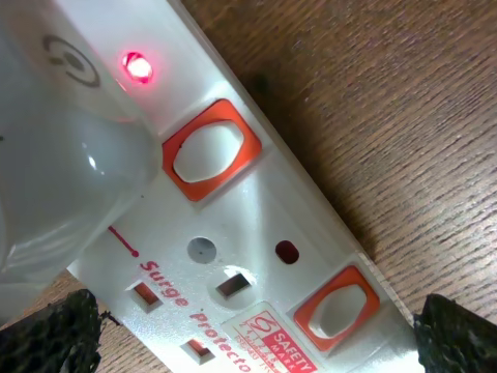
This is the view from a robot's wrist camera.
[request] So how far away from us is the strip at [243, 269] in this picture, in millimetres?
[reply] About 86 mm.
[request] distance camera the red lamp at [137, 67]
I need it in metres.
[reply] About 0.07 m.
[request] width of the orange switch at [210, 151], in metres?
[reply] About 0.02 m.
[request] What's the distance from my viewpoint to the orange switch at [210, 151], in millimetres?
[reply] About 77 mm.
